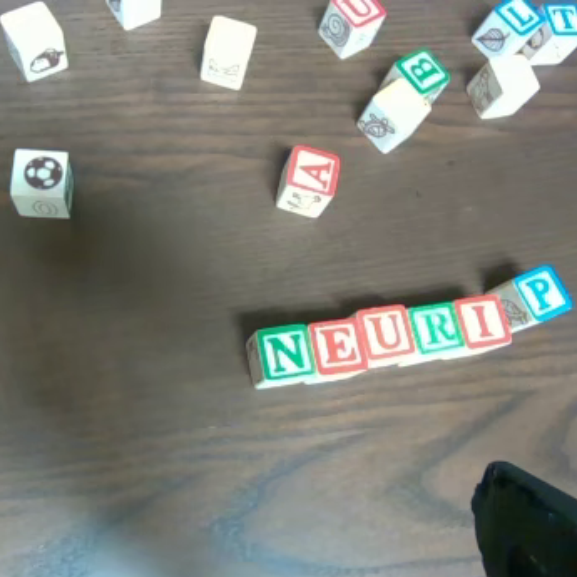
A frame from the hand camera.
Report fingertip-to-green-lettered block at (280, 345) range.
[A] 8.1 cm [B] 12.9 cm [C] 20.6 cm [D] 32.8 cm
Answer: C
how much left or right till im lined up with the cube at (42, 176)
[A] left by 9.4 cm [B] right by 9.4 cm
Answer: A
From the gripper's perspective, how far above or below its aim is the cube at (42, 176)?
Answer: up by 0.1 cm
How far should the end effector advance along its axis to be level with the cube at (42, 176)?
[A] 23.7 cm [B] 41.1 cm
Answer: A
